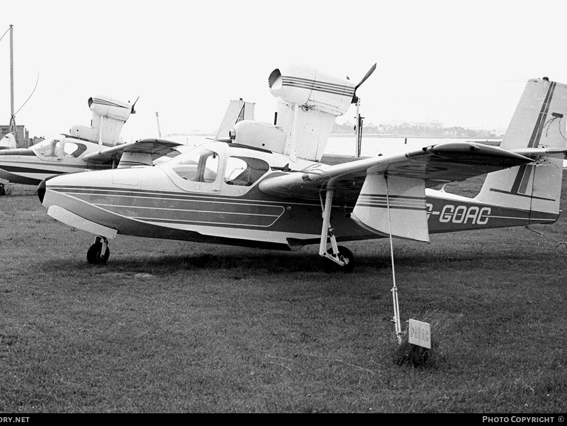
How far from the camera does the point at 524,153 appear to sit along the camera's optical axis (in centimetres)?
952

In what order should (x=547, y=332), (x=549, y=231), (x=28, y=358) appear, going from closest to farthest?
(x=28, y=358)
(x=547, y=332)
(x=549, y=231)

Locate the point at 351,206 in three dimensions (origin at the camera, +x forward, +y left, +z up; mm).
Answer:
(10648, -1188, 107)

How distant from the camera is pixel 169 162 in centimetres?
1029

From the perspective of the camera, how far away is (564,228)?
14.4 metres

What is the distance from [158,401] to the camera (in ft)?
15.1

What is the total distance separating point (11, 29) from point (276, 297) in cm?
4498

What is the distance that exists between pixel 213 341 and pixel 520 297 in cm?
441

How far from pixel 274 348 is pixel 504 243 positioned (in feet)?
27.5

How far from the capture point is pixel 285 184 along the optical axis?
961 cm

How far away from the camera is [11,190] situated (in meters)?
22.9

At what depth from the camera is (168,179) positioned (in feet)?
32.6

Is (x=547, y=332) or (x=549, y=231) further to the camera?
(x=549, y=231)

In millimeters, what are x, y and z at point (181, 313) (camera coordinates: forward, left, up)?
(7034, 1176, -1161)

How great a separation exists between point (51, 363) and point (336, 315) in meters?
3.26

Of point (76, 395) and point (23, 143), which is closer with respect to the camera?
point (76, 395)

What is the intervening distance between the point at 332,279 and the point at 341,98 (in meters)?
3.42

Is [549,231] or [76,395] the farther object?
[549,231]

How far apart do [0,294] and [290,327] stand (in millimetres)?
3707

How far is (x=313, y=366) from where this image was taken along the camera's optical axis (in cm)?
543

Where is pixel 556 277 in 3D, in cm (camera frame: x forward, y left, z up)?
(942, -427, -100)

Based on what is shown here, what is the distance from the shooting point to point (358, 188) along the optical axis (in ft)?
31.6

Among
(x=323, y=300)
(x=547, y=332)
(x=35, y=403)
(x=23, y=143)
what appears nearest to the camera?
(x=35, y=403)
